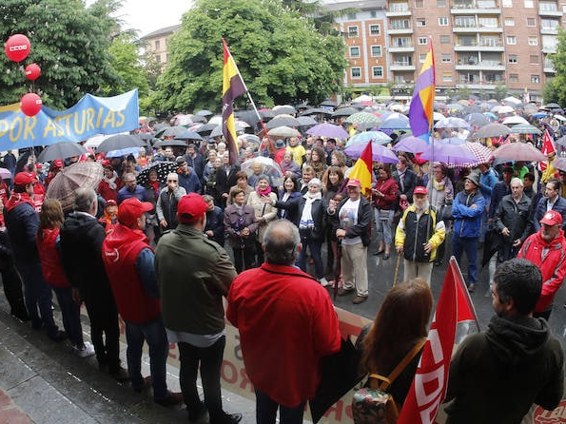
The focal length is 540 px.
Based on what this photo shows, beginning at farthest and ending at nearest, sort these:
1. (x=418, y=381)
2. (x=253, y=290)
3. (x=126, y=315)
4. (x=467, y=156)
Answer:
(x=467, y=156) → (x=126, y=315) → (x=253, y=290) → (x=418, y=381)

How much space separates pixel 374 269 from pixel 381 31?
72805 millimetres

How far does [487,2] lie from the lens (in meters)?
75.2

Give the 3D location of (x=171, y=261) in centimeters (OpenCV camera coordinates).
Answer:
(-76, 34, 373)

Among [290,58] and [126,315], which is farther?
[290,58]

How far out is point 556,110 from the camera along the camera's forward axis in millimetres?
36681

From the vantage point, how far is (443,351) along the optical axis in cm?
263

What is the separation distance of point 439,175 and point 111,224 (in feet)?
16.7

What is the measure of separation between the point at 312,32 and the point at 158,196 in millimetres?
30716

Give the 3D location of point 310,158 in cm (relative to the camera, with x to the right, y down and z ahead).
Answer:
(49, -96, 964)

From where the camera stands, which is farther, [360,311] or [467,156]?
[467,156]

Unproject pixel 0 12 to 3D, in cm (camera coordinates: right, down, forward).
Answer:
(-926, -653, 1759)

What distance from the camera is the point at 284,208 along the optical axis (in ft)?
27.7

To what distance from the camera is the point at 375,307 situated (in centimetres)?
774

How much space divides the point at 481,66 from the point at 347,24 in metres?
19.5

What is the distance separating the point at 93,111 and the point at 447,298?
34.3ft

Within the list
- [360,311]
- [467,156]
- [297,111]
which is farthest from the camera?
[297,111]

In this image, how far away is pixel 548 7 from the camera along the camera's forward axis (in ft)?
248

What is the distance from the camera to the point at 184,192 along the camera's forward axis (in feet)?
28.0

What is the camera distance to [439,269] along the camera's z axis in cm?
922

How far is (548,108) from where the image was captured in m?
36.7

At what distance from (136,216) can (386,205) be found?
6088 mm

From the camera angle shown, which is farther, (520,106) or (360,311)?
(520,106)
